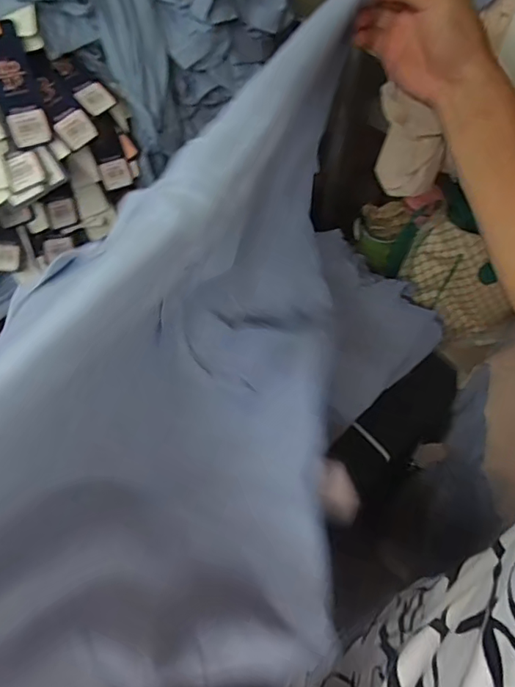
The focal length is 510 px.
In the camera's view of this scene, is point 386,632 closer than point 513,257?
No

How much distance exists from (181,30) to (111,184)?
0.21m

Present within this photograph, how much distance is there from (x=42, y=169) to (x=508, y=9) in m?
0.50

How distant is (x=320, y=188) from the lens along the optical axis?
101.3 centimetres

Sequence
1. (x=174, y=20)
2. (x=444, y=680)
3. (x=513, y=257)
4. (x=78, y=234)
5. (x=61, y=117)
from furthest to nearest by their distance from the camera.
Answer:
1. (x=78, y=234)
2. (x=174, y=20)
3. (x=61, y=117)
4. (x=513, y=257)
5. (x=444, y=680)

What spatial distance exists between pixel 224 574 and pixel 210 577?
10mm

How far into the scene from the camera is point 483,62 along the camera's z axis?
1.096 feet

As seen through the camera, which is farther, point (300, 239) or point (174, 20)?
point (174, 20)

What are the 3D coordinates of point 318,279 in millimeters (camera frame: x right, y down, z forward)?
(67, -72, 563)

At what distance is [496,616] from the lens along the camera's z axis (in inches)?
8.93

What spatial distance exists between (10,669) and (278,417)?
0.29 meters

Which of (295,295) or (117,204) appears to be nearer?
(295,295)

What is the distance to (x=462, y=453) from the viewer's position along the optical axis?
80.5cm

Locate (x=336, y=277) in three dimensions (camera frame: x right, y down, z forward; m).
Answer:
(0.115, -0.100, 0.750)

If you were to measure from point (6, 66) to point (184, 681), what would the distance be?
54.3 cm

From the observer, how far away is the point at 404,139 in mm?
625

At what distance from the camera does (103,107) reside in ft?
1.83

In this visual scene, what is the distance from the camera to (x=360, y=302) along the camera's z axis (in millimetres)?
738

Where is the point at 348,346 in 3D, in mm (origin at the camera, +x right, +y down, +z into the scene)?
(119, 1, 684)

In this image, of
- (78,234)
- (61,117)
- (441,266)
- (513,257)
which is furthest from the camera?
(441,266)

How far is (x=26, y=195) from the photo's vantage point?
1.731ft

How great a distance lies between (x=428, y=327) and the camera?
0.75 metres

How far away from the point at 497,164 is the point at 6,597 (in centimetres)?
37.3
